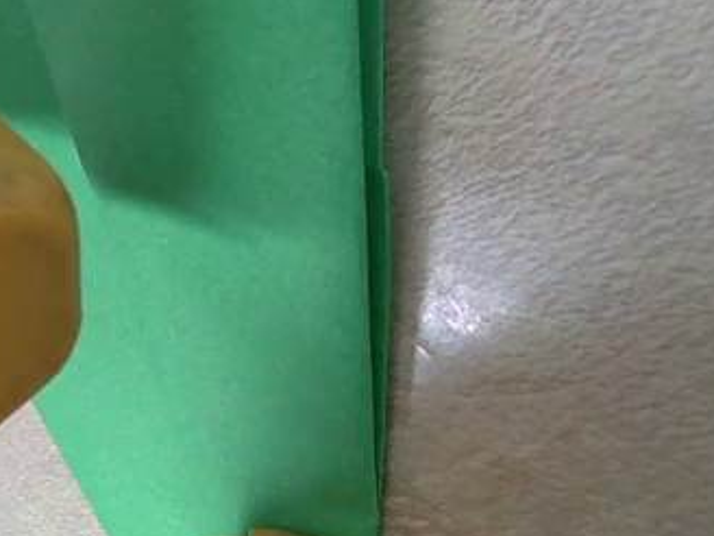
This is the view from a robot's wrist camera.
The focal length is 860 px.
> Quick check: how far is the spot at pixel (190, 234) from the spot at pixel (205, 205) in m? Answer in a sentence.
In the real scene, the spot at pixel (190, 234) and the spot at pixel (205, 205) are separated by 0.004 m, point to point.
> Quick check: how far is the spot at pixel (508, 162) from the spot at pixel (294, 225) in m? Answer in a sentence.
In the real scene, the spot at pixel (508, 162) and the spot at pixel (294, 225) are separated by 0.019 m, point to point.
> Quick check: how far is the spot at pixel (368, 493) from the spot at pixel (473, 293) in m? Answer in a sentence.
In the real scene, the spot at pixel (368, 493) and the spot at pixel (473, 293) are separated by 0.023 m, point to point.
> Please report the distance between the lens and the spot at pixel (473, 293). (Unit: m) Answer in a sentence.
The camera sees the spot at pixel (473, 293) at a depth of 0.069 m.
